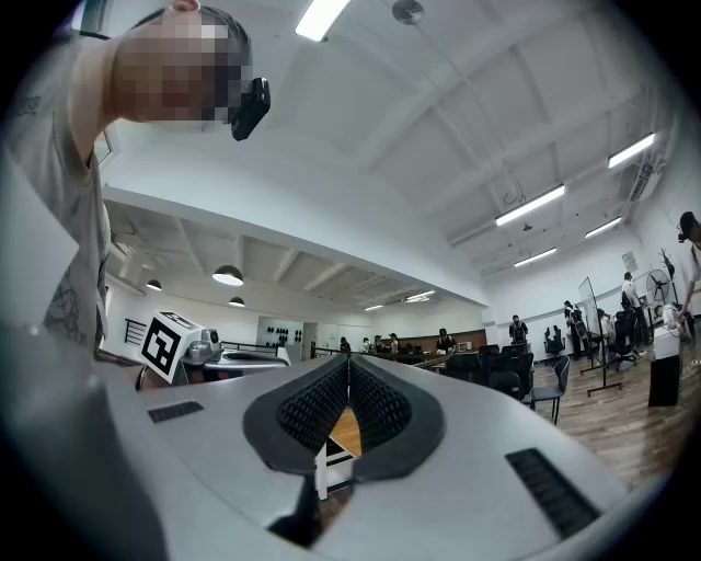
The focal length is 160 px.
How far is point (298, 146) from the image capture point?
1.75 metres

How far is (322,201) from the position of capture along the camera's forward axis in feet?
5.49

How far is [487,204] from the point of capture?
256.0 cm

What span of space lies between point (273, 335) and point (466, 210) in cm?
713.1

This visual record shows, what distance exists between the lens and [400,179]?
2.52 meters

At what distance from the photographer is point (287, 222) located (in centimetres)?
134.7

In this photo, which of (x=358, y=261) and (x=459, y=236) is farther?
(x=459, y=236)

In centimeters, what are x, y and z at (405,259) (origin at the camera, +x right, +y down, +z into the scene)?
(72.3, -22.5, 220.5)

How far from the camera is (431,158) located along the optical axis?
6.883ft

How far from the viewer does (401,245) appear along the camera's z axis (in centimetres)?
224.6

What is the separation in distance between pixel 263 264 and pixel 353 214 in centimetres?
426.0

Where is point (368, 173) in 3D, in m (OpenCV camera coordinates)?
(0.254, -1.658, 2.448)

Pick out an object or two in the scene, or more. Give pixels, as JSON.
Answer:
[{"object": "table", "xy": [342, 431]}]

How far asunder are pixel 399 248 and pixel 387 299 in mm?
4520

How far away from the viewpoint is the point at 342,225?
1720mm

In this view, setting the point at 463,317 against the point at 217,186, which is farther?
the point at 463,317

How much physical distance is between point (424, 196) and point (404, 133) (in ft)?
4.11

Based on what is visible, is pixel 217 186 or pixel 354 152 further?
pixel 354 152
